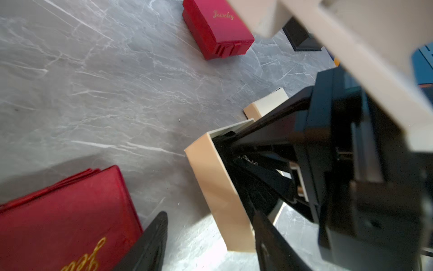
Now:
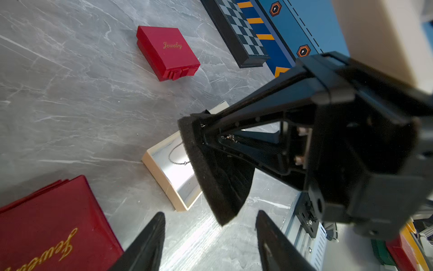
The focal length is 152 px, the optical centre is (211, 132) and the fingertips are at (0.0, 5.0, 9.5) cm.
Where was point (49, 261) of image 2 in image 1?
out of view
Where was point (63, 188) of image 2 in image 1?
[94, 180]
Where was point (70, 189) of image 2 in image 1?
[101, 182]
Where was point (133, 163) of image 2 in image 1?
[174, 155]
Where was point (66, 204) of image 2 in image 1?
[94, 203]
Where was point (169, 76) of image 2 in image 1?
[218, 53]
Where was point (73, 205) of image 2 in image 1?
[102, 205]
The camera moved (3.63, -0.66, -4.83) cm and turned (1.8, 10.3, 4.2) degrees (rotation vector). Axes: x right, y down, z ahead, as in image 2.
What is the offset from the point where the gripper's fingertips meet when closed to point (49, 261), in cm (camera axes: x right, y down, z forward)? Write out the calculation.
Same point in image 1: out of view, so can't triangulate
Depth ≈ 11.2 cm
Right of the camera ≈ -12.0 cm
Down from the camera ≈ 8.9 cm
From the fingertips = (right, down, depth) - fingertips = (-12.0, 8.9, 11.2) - (0.0, 5.0, 9.5) = (-12.0, 3.9, 1.7) cm
Between the fingers? no
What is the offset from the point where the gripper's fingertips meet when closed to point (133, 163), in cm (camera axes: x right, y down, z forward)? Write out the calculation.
Same point in image 1: (174, 155)
Lens distortion: small
Without the rotation = (174, 155) rotated by (-1.8, -10.3, -4.2) degrees = (145, 165)
Shift in x = 145 - 133 = 12 px
Pixels from centre = 145 - 211 = -66 px
Depth = (focal length · move right - pixels from centre · move ahead) / shift = (152 · 3.63 - (-66) · (-4.83)) / 12 = (551.76 - 318.78) / 12 = 232.98 / 12 = 19.4 cm
Right of the camera ≈ -10.0 cm
Down from the camera ≈ 3.7 cm
From the fingertips = (right, down, depth) - fingertips = (-10.0, 3.7, 19.4) - (0.0, 5.0, 9.5) = (-10.0, -1.3, 9.9) cm
Between the fingers? no
